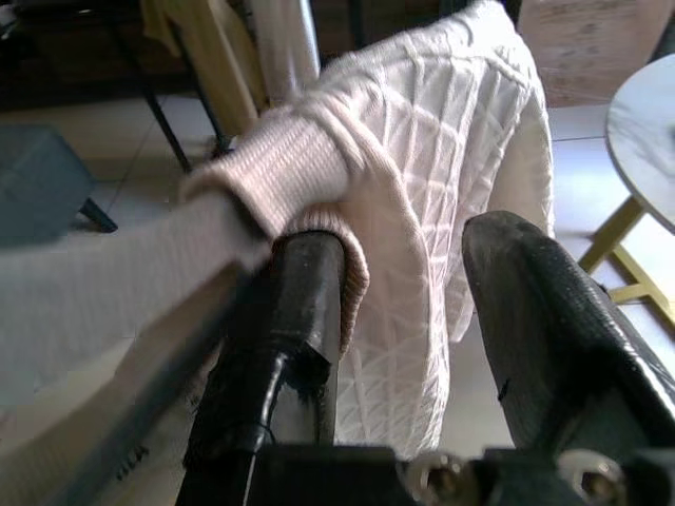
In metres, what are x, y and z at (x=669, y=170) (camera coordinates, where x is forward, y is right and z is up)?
(0.485, 0.379, 0.088)

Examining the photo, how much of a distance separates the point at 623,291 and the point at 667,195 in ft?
1.522

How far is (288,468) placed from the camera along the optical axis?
5.5 cm

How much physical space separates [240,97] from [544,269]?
0.823 meters

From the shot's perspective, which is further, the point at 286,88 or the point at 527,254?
the point at 286,88

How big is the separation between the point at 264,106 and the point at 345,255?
0.831 m

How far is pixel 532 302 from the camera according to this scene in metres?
0.066

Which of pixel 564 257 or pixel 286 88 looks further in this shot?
pixel 286 88

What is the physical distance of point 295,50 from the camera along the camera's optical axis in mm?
721

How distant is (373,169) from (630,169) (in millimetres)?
544

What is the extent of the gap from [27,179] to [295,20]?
640 millimetres

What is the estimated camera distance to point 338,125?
83 millimetres

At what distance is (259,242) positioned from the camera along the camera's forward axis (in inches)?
2.77

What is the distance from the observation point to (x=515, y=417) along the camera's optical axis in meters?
0.073

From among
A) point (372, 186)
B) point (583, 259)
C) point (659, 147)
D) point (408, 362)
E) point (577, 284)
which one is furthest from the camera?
point (583, 259)

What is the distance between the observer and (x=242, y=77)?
78.1cm

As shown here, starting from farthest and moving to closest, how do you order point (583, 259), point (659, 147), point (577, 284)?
point (583, 259) → point (659, 147) → point (577, 284)

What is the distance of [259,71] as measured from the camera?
81.6 cm

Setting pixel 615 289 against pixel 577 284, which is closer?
pixel 577 284

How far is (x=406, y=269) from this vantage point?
103 mm

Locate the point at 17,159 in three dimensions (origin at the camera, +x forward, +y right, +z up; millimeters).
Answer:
(855, -650, 176)

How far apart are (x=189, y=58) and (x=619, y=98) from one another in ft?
2.545

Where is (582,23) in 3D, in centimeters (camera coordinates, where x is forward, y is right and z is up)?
(103.4, 59.6, 54.5)
